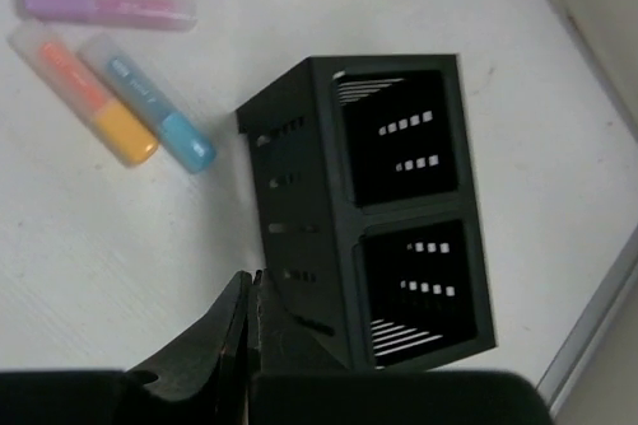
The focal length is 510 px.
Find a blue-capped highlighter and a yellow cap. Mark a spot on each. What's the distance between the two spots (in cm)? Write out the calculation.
Blue-capped highlighter: at (119, 71), depth ≈ 34.8 cm
Yellow cap: at (121, 130), depth ≈ 34.3 cm
Gap in the image plane ≈ 4.2 cm
Depth gap = 34.8 - 34.3 = 0.5 cm
Total distance = √(gap in the image plane² + depth gap²) = √(4.2² + 0.5²) = 4.2 cm
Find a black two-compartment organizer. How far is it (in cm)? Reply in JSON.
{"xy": [359, 139], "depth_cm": 40.3}
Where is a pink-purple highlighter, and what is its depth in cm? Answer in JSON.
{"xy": [54, 1], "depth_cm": 33.6}
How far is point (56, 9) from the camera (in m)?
0.338
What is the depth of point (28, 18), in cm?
33.8
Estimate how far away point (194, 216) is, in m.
0.378
